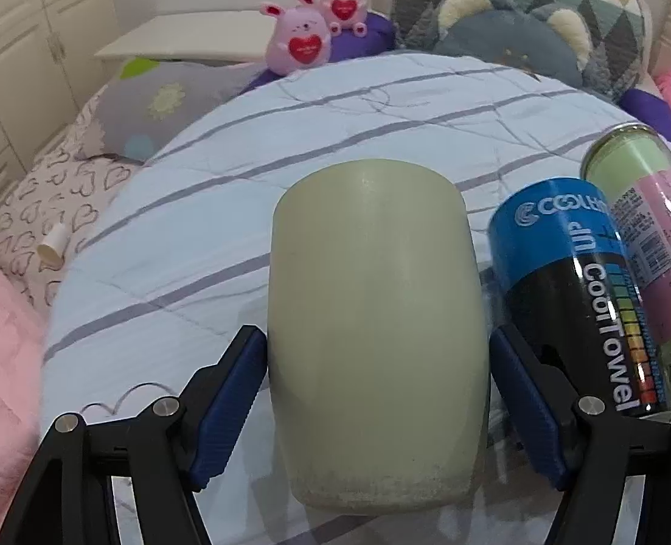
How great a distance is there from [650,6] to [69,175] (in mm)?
1752

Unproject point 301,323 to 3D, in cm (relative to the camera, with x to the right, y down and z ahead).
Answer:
(-0.9, 1.4, 10.3)

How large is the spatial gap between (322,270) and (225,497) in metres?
0.10

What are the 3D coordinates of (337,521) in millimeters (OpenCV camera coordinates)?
(-2, 94, 119)

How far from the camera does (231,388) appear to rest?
91 millimetres

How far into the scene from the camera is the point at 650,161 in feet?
0.47

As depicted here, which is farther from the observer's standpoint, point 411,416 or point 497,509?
point 497,509

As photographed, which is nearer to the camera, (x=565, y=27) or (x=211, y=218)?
(x=211, y=218)

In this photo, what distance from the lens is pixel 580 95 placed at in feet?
0.96

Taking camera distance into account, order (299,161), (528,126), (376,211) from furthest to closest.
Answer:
1. (528,126)
2. (299,161)
3. (376,211)

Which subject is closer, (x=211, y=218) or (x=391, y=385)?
(x=391, y=385)

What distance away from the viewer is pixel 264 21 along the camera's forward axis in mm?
1009

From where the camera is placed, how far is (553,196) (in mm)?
132

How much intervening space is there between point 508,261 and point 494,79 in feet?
0.81

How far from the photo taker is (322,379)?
94 millimetres

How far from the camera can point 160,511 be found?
0.05 m

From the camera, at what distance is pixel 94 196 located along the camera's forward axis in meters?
0.82

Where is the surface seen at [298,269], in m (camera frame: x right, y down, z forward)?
(-0.011, -0.001, 0.109)

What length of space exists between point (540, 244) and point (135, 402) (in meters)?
0.18

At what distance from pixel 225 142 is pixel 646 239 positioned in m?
0.27

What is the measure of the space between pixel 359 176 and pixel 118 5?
75.77 inches

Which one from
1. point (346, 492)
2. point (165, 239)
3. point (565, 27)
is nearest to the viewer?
point (346, 492)

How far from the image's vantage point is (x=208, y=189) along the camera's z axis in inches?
8.56
